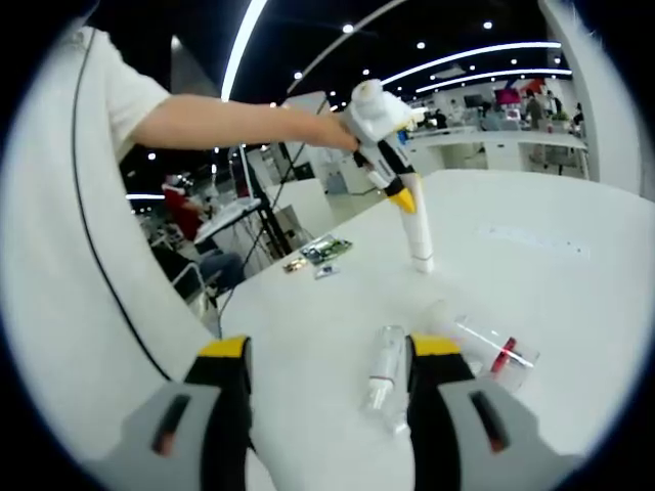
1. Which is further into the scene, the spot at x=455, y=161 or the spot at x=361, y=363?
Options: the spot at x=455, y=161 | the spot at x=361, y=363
the spot at x=455, y=161
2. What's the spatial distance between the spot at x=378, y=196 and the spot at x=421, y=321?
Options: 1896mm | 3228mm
3228mm
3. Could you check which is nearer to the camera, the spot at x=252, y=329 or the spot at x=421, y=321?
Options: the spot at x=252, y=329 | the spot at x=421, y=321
the spot at x=421, y=321
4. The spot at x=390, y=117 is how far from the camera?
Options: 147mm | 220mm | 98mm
220mm
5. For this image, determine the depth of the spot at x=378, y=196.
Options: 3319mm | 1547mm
3319mm
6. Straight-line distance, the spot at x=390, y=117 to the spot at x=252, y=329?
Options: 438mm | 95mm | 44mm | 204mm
438mm
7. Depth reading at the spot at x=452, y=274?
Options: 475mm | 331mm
331mm
